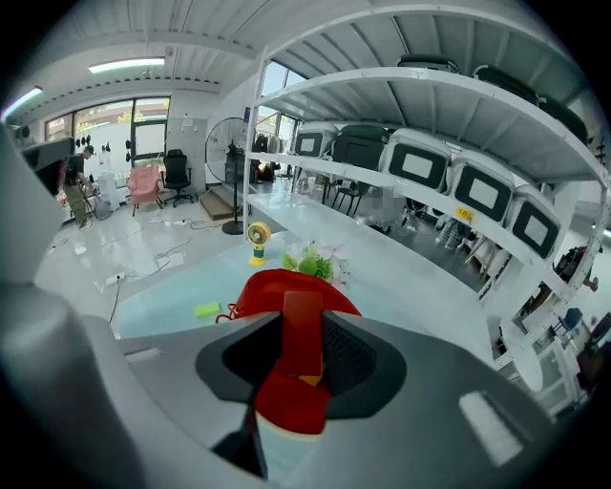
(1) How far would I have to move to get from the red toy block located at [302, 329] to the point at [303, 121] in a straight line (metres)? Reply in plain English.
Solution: The distance separating the red toy block located at [302, 329] and the point at [303, 121] is roughly 1.691 metres.
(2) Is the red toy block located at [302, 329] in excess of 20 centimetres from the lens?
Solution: no
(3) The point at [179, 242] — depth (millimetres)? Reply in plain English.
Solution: The distance from the camera to the point at [179, 242] is 1472 millimetres.
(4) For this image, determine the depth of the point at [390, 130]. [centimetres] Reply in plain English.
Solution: The camera sees the point at [390, 130] at a depth of 78.3 centimetres.
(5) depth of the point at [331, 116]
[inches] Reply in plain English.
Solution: Looking through the camera, the point at [331, 116] is about 37.9 inches away.
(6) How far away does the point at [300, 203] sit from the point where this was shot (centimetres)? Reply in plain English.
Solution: The range from the camera to the point at [300, 203] is 127.6 centimetres.
